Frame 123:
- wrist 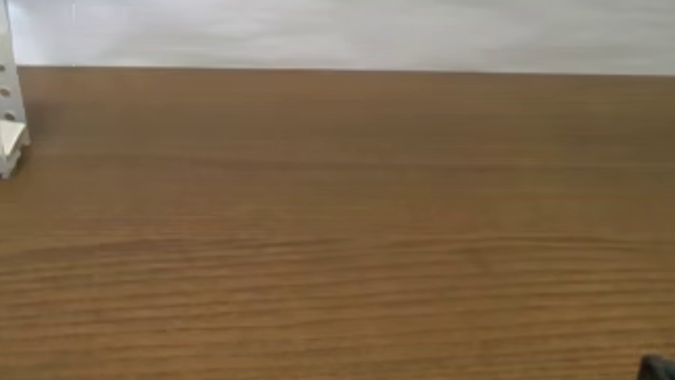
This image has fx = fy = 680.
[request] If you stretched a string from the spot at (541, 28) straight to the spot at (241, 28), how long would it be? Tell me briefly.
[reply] 27.4 cm
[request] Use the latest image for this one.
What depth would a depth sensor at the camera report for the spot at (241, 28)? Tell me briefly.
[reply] I'd say 60.3 cm.
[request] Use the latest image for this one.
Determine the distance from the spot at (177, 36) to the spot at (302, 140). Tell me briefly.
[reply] About 17.5 cm.
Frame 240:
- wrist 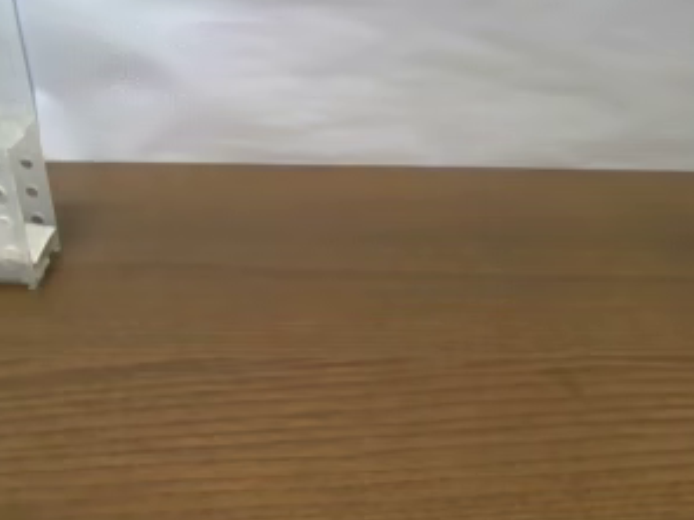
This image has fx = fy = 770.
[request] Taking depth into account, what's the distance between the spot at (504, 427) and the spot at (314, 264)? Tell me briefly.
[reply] That's roughly 17.9 cm.
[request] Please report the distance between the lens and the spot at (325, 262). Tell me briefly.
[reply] Roughly 49.6 cm from the viewpoint.
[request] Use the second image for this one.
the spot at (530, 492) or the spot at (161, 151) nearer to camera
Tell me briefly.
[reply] Pretty sure it's the spot at (530, 492).
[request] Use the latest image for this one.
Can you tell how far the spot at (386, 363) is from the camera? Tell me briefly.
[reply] Somewhere near 40.6 cm.
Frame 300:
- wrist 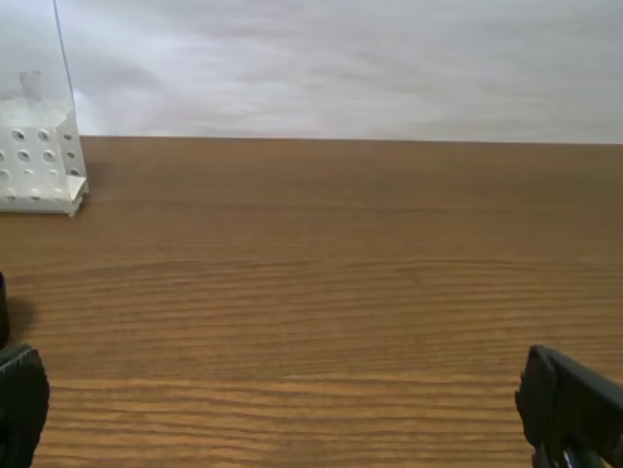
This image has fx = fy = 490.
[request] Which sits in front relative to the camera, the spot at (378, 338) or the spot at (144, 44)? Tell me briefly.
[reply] The spot at (378, 338), by the look of it.
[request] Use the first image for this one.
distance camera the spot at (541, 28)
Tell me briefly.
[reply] 63.5 cm from the camera.
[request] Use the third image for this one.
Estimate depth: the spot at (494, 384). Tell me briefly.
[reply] Estimated at 32.0 cm.
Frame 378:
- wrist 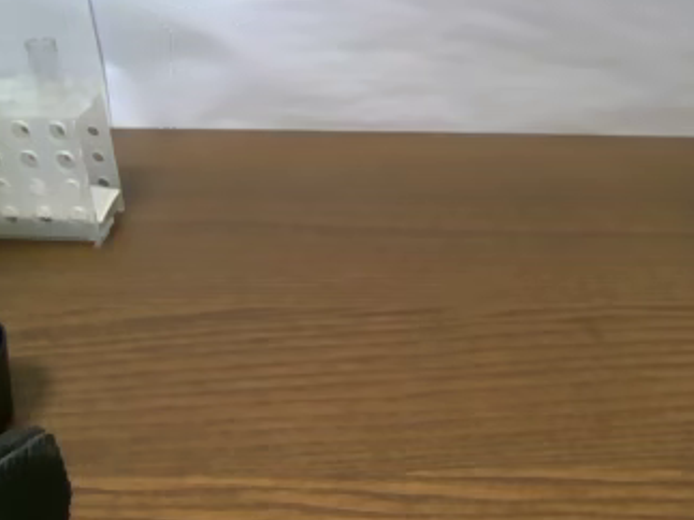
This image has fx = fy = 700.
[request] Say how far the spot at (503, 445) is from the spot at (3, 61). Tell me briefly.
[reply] It's about 51.7 cm.
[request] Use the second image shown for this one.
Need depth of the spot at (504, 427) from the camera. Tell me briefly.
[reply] The camera is 36.4 cm from the spot at (504, 427).
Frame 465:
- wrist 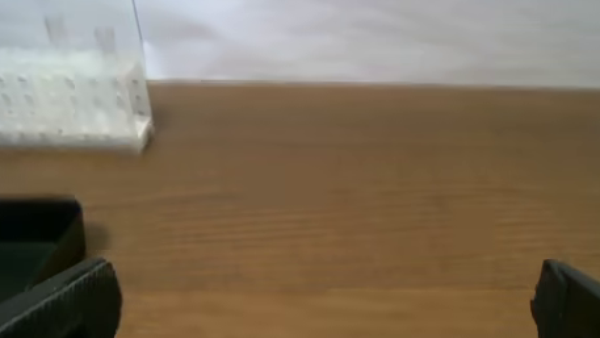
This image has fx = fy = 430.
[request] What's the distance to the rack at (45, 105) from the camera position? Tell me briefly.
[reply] It's roughly 44.5 cm from the lens.
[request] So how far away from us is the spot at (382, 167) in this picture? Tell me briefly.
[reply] 44.8 cm from the camera.
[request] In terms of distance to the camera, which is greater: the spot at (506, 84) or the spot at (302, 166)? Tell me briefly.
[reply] I think the spot at (506, 84).
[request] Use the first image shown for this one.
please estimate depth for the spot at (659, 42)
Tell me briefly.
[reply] Depth: 65.6 cm.
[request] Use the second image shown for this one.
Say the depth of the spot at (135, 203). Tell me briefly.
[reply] The spot at (135, 203) sits about 56.2 cm away.
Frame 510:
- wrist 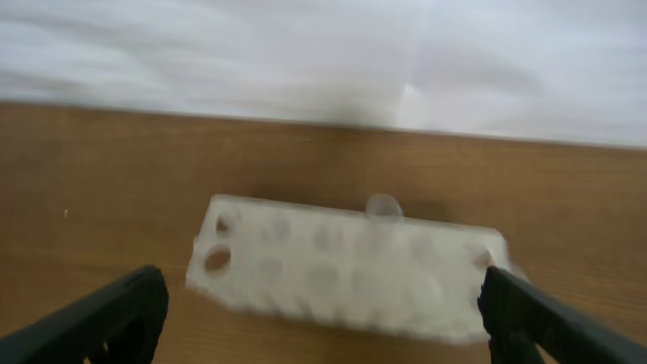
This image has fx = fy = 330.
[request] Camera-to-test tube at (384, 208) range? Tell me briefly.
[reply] It's roughly 30.2 cm from the lens.
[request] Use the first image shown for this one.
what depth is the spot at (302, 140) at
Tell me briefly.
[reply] Depth: 51.5 cm.
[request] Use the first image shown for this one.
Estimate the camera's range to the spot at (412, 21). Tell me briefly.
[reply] 61.7 cm, roughly.
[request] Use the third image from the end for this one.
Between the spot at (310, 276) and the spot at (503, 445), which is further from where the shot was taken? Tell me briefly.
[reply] The spot at (310, 276).
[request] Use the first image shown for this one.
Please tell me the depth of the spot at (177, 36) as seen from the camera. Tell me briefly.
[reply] That's 59.9 cm.
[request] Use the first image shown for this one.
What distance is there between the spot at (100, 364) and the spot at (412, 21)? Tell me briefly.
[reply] They're about 42.3 cm apart.
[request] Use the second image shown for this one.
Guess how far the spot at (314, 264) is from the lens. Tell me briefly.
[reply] 49.3 cm or so.
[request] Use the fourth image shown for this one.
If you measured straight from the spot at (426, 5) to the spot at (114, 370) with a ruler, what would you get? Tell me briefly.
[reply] It comes to 37.9 cm.
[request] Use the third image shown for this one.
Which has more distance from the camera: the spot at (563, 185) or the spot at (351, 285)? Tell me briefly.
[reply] The spot at (563, 185) is deeper.
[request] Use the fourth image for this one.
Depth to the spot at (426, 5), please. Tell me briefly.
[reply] I'd say 56.8 cm.
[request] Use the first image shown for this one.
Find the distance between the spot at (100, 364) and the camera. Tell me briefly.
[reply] Its depth is about 31.4 cm.
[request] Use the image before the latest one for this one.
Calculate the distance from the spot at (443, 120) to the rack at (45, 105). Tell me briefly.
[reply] I get 44.9 cm.
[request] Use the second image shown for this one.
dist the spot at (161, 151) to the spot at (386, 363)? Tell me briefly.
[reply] approx 31.0 cm
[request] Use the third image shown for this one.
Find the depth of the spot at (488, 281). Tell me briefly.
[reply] Approximately 41.0 cm.
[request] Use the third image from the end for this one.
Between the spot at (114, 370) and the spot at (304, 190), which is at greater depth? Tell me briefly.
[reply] The spot at (304, 190) is the more distant one.
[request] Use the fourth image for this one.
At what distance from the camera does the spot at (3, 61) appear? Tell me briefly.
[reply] Looks like 60.1 cm.
